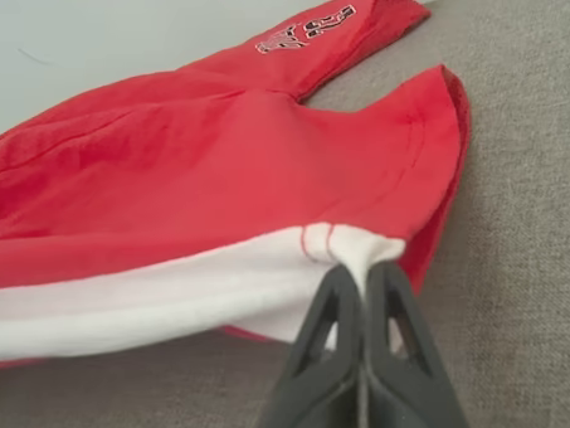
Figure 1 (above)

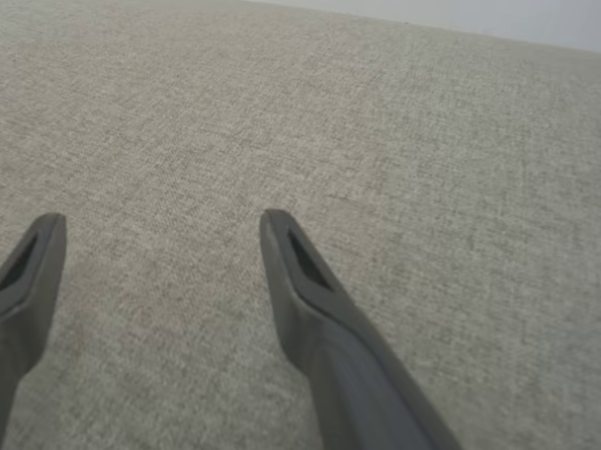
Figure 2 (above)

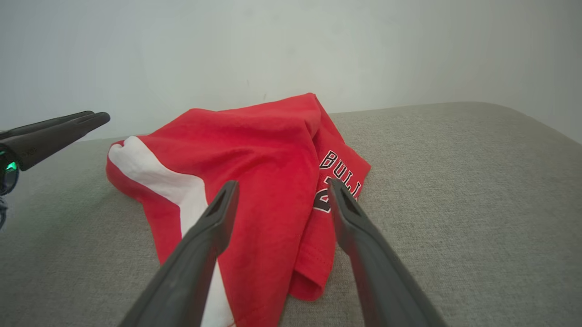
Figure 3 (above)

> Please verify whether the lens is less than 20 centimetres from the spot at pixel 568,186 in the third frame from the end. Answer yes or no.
Yes.
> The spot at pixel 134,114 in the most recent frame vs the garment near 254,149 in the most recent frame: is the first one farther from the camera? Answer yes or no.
Yes.
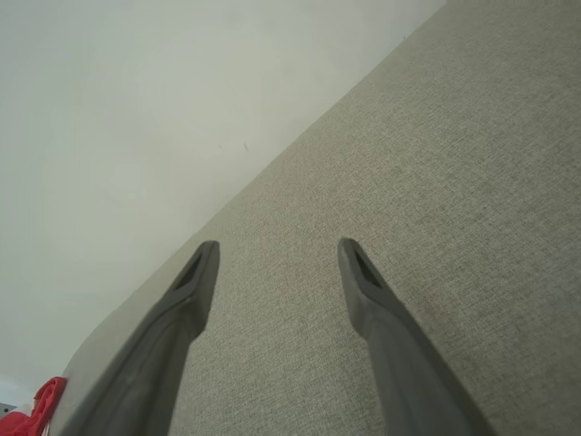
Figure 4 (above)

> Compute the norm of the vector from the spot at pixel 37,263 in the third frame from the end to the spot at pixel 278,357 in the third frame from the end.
5.3 centimetres.
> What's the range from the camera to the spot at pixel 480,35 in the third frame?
43.0 centimetres.
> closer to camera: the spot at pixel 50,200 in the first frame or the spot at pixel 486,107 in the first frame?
The spot at pixel 486,107 in the first frame.
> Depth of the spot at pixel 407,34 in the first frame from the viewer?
25.5 centimetres.
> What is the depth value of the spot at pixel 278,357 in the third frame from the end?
10.7 centimetres.
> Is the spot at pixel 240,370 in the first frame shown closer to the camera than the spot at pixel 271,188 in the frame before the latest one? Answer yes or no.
No.
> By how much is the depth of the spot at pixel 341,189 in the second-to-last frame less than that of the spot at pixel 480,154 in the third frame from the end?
7.4 centimetres.
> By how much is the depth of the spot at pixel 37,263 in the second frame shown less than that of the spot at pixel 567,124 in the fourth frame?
6.6 centimetres.
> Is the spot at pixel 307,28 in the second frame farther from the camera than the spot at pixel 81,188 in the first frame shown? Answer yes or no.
No.
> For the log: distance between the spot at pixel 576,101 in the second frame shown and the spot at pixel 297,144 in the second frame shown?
11.0 centimetres.
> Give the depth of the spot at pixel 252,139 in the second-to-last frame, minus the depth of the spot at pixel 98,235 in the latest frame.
-43.8 centimetres.
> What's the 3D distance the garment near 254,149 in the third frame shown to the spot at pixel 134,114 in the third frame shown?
54.9 centimetres.
